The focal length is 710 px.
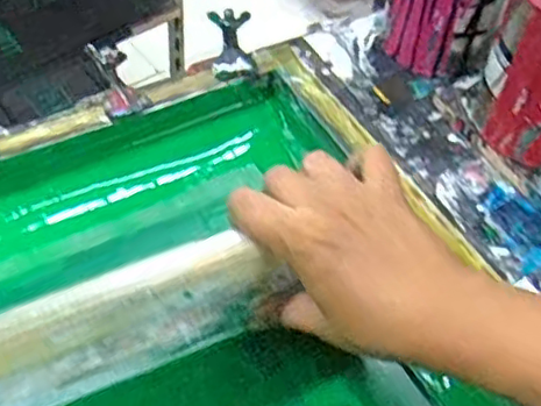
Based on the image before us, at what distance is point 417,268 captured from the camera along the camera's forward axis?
0.37 m

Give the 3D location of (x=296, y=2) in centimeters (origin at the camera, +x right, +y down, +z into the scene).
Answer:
(7.7, -60.3, 212.8)

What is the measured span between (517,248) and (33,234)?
378 millimetres

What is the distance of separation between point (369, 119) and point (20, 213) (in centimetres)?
31.9

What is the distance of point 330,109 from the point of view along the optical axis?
58.8 cm

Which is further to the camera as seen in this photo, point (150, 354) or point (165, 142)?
point (165, 142)

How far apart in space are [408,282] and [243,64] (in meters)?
0.31

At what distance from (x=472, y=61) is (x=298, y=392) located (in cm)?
38.5

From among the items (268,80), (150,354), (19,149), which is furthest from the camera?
(268,80)

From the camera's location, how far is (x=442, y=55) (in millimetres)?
669

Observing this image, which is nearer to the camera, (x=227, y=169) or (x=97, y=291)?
(x=97, y=291)

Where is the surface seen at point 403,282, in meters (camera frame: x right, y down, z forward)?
(0.068, 0.040, 0.370)

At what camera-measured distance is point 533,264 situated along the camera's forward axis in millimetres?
558

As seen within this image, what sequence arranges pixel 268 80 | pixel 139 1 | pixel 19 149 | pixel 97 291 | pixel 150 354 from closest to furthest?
pixel 97 291, pixel 150 354, pixel 19 149, pixel 268 80, pixel 139 1

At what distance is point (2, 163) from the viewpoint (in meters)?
0.54

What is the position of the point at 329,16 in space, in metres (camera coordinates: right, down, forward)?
(0.175, -0.549, 2.088)

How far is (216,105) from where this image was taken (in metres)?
0.61

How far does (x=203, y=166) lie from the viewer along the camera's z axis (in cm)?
59.8

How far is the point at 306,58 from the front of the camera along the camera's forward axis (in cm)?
70.2

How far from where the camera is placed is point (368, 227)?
15.15 inches

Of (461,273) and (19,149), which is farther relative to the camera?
(19,149)

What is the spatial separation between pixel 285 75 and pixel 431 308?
12.12 inches

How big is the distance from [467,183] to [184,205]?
239 millimetres
